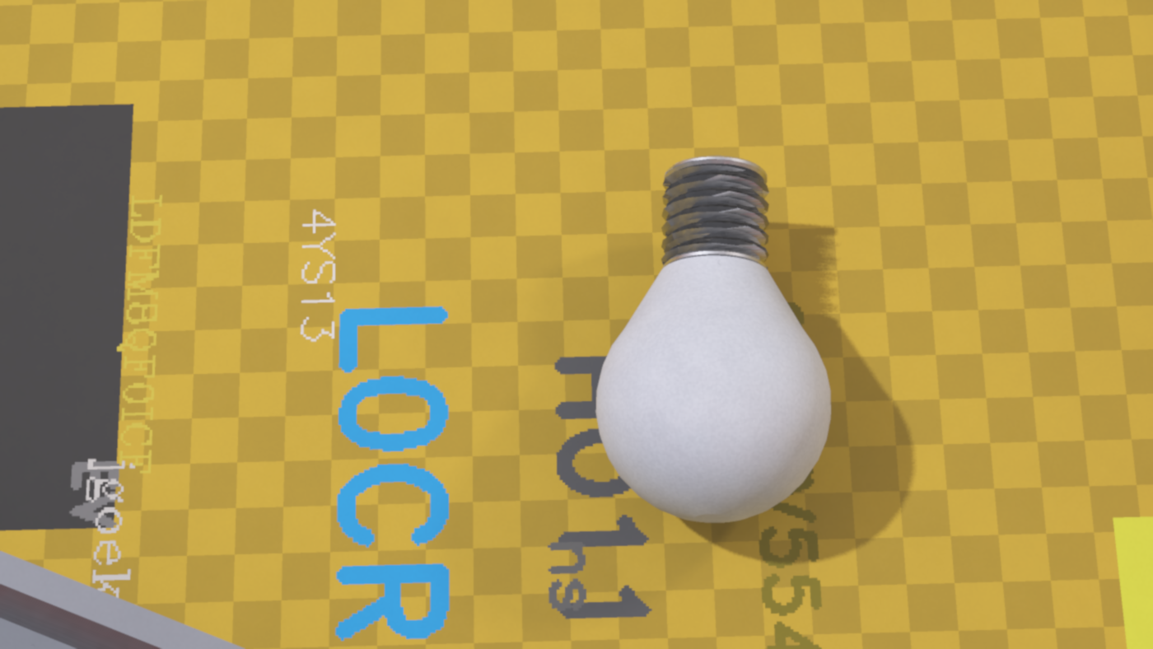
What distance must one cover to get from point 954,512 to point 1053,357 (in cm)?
4.8

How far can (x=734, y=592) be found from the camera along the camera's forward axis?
0.523m

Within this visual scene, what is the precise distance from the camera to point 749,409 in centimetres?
48.3

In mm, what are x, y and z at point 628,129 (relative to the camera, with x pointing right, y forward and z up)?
(13, 563, 50)

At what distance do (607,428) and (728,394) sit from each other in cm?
3.3

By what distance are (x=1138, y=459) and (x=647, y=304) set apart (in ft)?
0.424

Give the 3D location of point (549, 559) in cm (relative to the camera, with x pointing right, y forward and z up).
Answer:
(-0.6, 52.6, -5.7)

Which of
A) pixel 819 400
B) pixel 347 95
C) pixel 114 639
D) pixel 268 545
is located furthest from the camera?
pixel 347 95

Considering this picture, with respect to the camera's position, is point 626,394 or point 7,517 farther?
point 7,517

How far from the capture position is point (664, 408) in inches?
19.11

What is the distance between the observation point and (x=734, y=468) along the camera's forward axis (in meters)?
0.486

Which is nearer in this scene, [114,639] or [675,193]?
[114,639]

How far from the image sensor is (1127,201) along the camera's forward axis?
555 millimetres

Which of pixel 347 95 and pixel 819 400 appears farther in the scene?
pixel 347 95

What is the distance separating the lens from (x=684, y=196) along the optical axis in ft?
1.698

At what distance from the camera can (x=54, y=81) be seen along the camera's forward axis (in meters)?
0.569

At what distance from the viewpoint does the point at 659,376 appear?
1.598 feet

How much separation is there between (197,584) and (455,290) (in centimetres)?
9.7

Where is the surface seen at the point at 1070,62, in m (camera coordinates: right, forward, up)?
(0.128, 0.568, 0.068)

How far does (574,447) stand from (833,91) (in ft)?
0.384

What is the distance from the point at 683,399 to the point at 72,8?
20.8 cm

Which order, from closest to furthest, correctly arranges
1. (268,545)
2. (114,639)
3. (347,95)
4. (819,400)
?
(114,639) → (819,400) → (268,545) → (347,95)

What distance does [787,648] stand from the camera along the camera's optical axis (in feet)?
1.700
